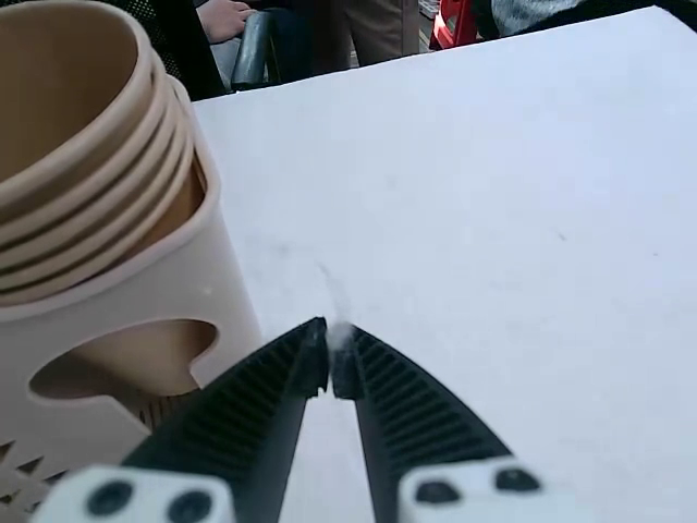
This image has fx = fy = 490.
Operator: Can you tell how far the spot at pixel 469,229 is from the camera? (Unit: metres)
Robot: ~0.306 metres
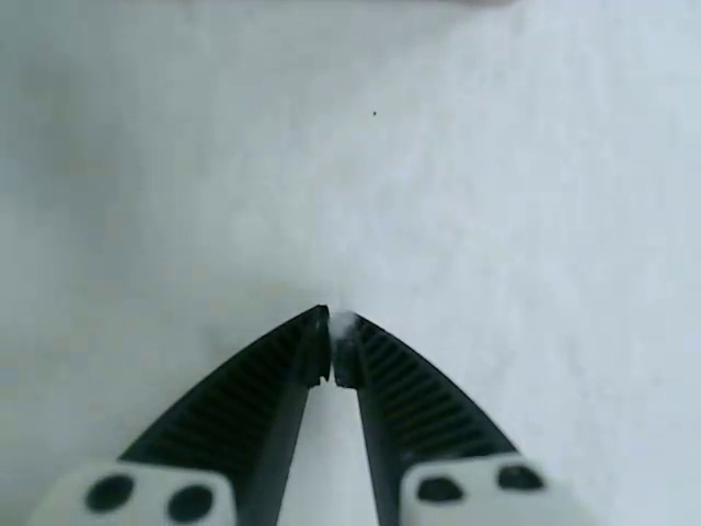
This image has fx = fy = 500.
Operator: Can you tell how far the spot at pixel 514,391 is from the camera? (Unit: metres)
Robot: ~0.150 metres
